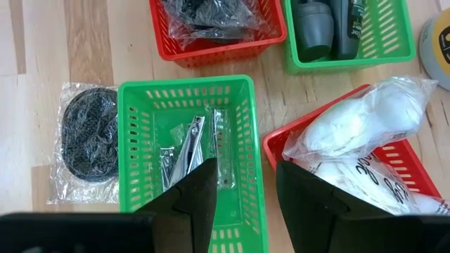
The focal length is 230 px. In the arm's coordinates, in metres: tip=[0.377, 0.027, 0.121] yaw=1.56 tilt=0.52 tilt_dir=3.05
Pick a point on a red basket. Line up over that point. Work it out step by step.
Red basket: pixel (408, 158)
Spot straight below the gripper: (229, 165)
Error right in the picture ≈ 0.150 m
Error up in the picture ≈ 0.006 m
Picture right, in the arm's axes = (cos(yaw), sin(yaw)) = (cos(1.56), sin(1.56)) = (0.011, 1.000)
Picture up, in the arm's axes = (-sin(yaw), cos(yaw)) = (-1.000, 0.011)
Move = error right × picture right + error up × picture up = 0.150 × (0.011, 1.000) + 0.006 × (-1.000, 0.011) = (-0.004, 0.150) m
Goal = tip + move = (0.377, 0.027) + (-0.004, 0.150) = (0.373, 0.177) m
Distance to move = √((-0.004)² + 0.150²) = 0.150 m
Already lined up (within 0.02 m)? 0.150 ≥ 0.02, so no
